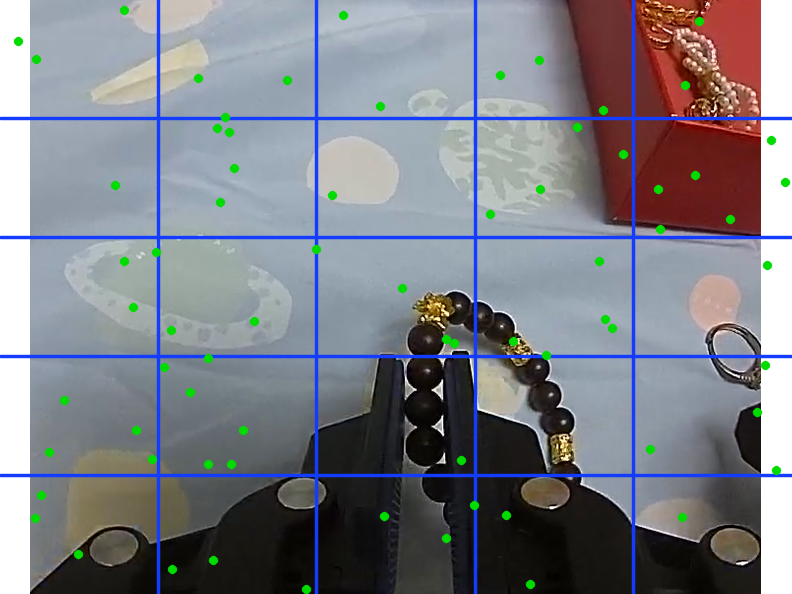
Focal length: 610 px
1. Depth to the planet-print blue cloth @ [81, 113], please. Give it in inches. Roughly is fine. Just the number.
8
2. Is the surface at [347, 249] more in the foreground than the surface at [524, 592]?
No.
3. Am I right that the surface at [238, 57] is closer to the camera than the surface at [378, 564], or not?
No.
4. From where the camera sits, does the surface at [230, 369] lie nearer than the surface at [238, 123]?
Yes.
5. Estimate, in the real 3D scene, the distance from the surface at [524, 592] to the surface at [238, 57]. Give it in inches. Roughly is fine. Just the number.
8
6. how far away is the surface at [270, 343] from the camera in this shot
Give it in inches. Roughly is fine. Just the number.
6
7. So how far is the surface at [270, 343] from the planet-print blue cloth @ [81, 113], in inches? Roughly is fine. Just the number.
4
